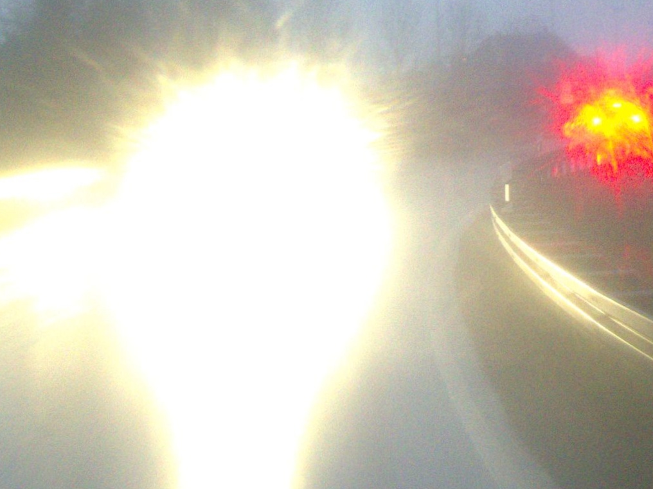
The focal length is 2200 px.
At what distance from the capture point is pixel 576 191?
24279 mm

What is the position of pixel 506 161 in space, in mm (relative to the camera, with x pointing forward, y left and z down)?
(24165, -1972, -909)

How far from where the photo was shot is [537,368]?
1639 centimetres

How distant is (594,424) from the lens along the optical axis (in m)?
13.4

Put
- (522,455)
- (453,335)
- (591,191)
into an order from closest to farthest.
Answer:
1. (522,455)
2. (453,335)
3. (591,191)

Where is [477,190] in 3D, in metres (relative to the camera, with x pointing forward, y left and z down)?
(24.24, -1.66, -0.60)

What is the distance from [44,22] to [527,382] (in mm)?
38716

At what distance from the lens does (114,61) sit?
53577 mm

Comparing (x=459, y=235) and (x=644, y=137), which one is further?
(x=644, y=137)

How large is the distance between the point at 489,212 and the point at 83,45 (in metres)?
30.0

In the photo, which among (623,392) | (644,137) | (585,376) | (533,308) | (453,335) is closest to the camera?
(623,392)

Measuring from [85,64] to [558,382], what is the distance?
38720 mm

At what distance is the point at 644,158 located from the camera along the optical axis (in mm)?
78634

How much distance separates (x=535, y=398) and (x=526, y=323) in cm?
617

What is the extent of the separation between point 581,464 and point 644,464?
403 mm

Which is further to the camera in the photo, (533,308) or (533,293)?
(533,293)

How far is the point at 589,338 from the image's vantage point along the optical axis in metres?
18.7

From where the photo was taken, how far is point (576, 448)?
39.8ft

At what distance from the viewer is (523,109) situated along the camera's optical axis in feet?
79.5

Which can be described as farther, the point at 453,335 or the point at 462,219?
the point at 462,219

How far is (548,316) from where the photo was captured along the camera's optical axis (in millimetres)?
21847

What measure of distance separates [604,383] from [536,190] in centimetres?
882

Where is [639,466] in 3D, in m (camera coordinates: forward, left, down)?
(11.65, -1.64, 1.16)
